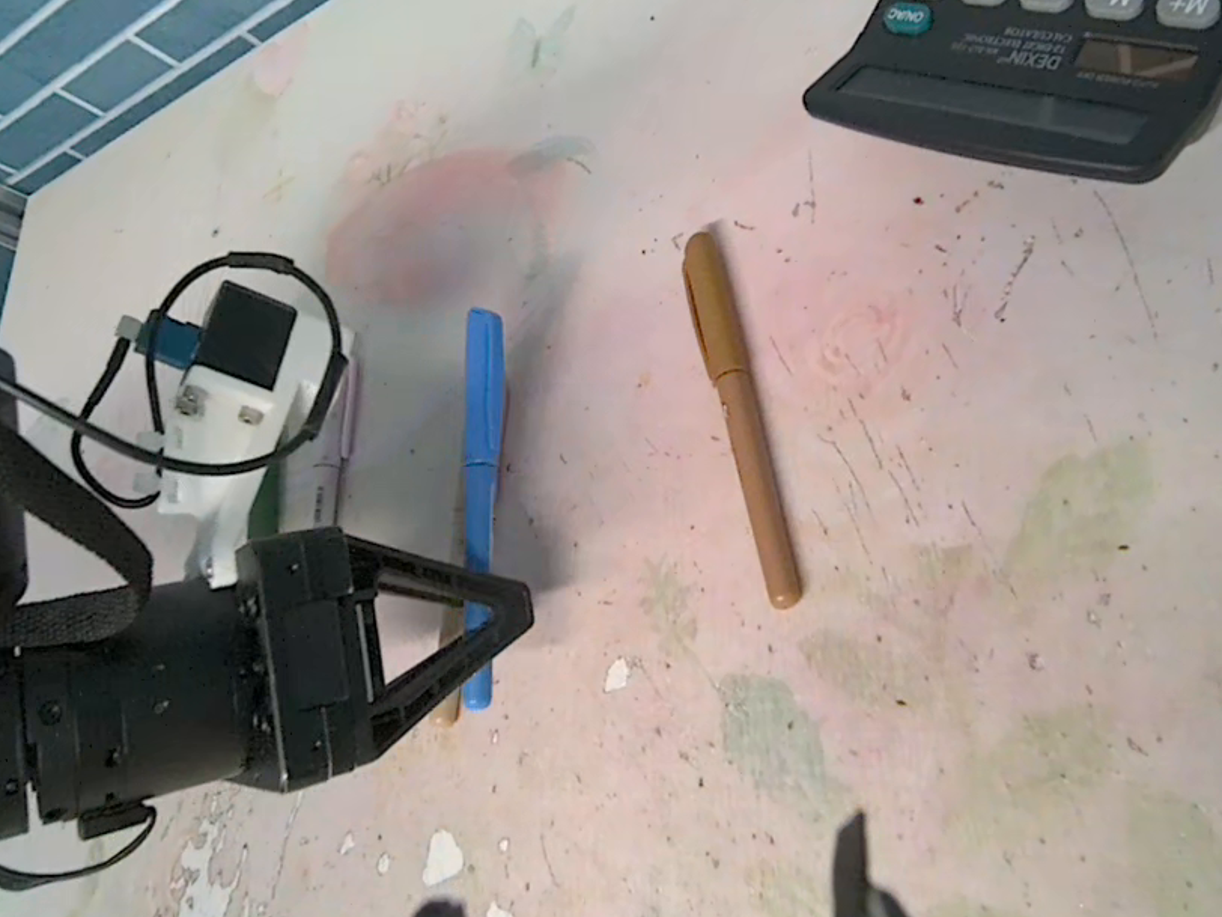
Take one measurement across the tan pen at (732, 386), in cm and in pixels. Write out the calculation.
True size ≈ 13.6 cm
Edges: (693, 235), (789, 605)
Size in pixels = sqrt((789 - 693)^2 + (605 - 235)^2) = 382 px
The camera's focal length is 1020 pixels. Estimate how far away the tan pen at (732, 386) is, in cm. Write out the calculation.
Distance from the camera = focal length * true size / size in pixels = 1020 * 13.6 / 382 = 36.3 cm
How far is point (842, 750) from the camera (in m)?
0.317
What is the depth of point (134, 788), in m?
0.269
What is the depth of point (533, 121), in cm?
48.9
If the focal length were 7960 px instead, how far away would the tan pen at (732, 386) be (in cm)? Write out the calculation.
Distance from the camera = focal length * true size / size in pixels = 7960 * 13.6 / 382 = 283.4 cm
